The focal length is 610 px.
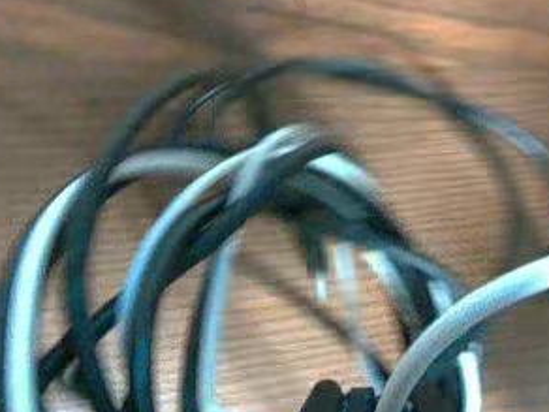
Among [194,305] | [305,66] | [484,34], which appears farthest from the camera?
[484,34]

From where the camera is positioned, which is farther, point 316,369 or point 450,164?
point 450,164

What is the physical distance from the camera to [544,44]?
11.55 inches

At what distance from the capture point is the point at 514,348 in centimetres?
27.4

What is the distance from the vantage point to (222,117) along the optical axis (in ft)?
0.799

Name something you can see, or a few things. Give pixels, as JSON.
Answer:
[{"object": "white cable", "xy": [519, 294]}]

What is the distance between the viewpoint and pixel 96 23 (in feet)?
0.767

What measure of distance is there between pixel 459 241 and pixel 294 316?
8.5 cm

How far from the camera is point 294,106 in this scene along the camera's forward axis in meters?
0.253

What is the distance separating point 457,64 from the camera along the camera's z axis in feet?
0.911

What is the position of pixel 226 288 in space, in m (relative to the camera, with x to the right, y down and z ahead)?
(-0.017, 0.031, 0.238)

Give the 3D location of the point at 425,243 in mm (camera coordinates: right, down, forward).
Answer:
(67, 17, 264)

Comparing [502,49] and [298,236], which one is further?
[502,49]

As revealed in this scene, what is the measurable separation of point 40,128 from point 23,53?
0.027 m

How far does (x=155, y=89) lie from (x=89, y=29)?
0.031 m

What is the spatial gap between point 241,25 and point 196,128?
0.047 m

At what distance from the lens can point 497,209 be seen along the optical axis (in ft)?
0.909

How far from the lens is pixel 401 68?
0.269m
